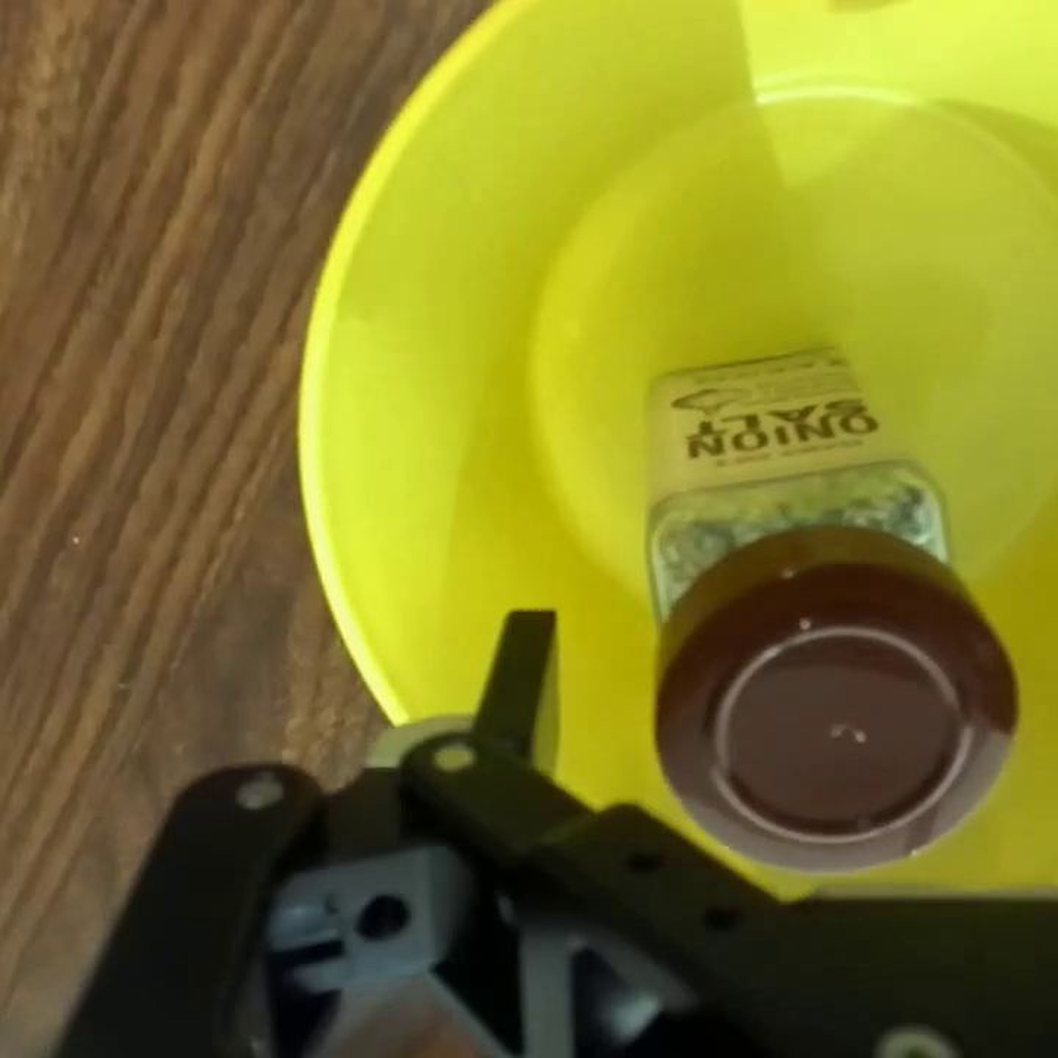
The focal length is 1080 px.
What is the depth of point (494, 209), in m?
0.180
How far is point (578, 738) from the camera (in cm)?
21.4
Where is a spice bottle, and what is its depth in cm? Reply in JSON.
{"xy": [833, 710], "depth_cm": 12.8}
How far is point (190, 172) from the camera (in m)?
0.213
